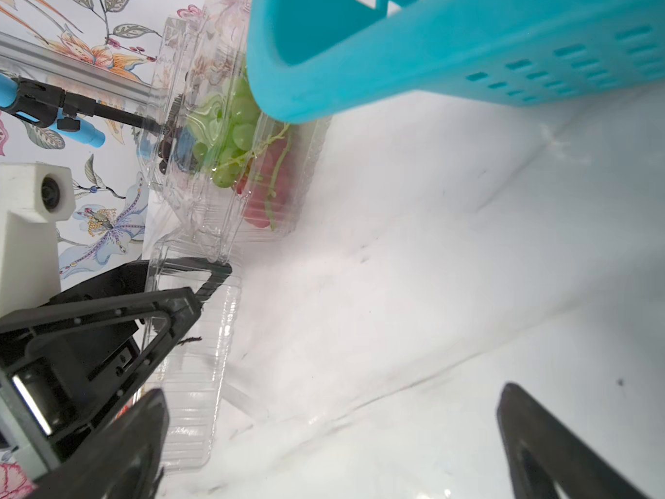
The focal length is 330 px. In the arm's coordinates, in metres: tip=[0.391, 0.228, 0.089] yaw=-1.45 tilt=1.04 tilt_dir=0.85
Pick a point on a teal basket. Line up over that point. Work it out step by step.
Teal basket: at (382, 26)
Going straight down, the gripper lands at: (459, 381)
Gap right in the image ≈ 0.043 m (measured parallel to the ground, though from here the point appears left of the landing spot)
Gap up in the image ≈ 0.080 m
Image right, in the arm's axes = (cos(yaw), sin(yaw)) = (cos(-1.45), sin(-1.45)) = (0.121, -0.993)
Image up, in the arm's axes = (-sin(yaw), cos(yaw)) = (0.993, 0.121)
Move = gap right × image right + gap up × image up = 0.043 × (0.121, -0.993) + 0.080 × (0.993, 0.121) = (0.085, -0.033) m
Goal = tip + move = (0.391, 0.228) + (0.085, -0.033) = (0.476, 0.195) m
Length of the move = √(0.085² + (-0.033)²) = 0.091 m
Already lined up (within 0.02 m)? 0.091 ≥ 0.02, so no
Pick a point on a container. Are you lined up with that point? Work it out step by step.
Container: at (232, 162)
Going straight down, the gripper lands at: (459, 381)
Gap right in the image ≈ -0.122 m
Gap up in the image ≈ 0.121 m
Image right, in the arm's axes = (cos(yaw), sin(yaw)) = (cos(-1.45), sin(-1.45)) = (0.121, -0.993)
Image up, in the arm's axes = (-sin(yaw), cos(yaw)) = (0.993, 0.121)
Move = gap right × image right + gap up × image up = -0.122 × (0.121, -0.993) + 0.121 × (0.993, 0.121) = (0.105, 0.136) m
Goal = tip + move = (0.391, 0.228) + (0.105, 0.136) = (0.496, 0.364) m
Length of the move = √(0.105² + 0.136²) = 0.172 m
Lined up (within 0.02 m)? 0.172 ≥ 0.02, so no
